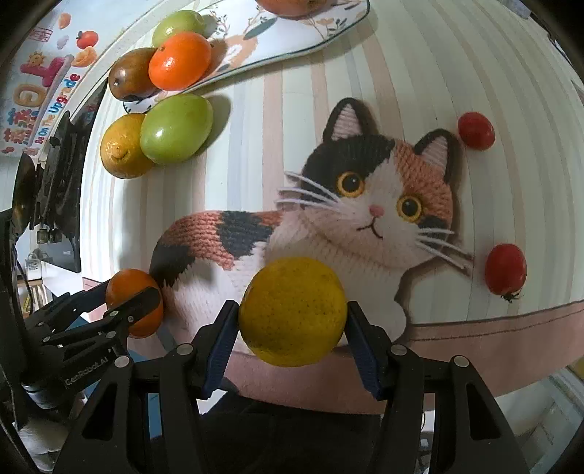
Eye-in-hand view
The 3D distance between the spot at pixel [301, 236] and the yellow citrus fruit near [292, 311] comes to 0.060 m.
The depth at the yellow citrus fruit near [292, 311] is 0.094 m.
For the spot at pixel [236, 151] versus the spot at pixel [420, 298], the deeper object is the spot at pixel [236, 151].
The spot at pixel [110, 212] appears at a camera distance of 0.217 m.
Straight-line distance, the spot at pixel [274, 275] to the spot at pixel [420, 298]: 0.092 m.
